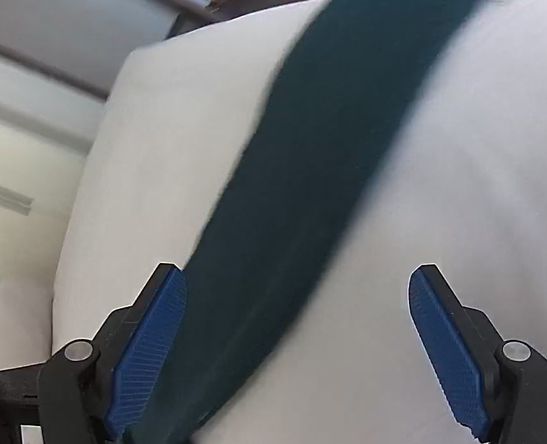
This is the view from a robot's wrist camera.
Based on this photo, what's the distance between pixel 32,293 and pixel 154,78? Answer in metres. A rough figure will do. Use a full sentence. Measured in 3D, the distance from pixel 32,293 to pixel 154,78 is 1.10 metres.
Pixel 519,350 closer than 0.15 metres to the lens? Yes
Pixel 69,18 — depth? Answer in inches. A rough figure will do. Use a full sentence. The estimated depth of pixel 69,18 from the camera is 103 inches.
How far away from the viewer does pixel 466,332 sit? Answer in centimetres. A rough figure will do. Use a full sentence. Seen from the camera, pixel 466,332 lies at a depth of 8 centimetres.
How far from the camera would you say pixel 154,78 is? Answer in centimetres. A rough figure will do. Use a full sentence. The camera sees pixel 154,78 at a depth of 61 centimetres.
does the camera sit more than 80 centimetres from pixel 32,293 Yes
